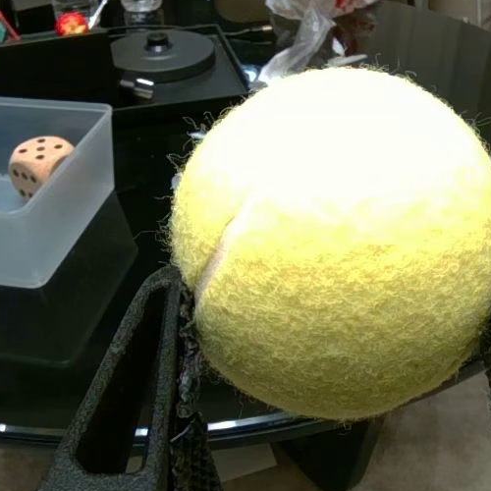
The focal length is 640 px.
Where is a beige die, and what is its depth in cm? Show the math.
Location: (40, 153)
Edges: (13, 184), (54, 137)
Apparent size = √((54 - 13)² + (184 - 137)²) = 62 px
True size ≈ 5.4 cm
Distance from the camera = focal length × true size / apparent size = 640 × 5.4 / 62 = 55.7 cm
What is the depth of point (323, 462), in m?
0.766
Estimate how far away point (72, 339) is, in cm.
45.3
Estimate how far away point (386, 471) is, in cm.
82.4
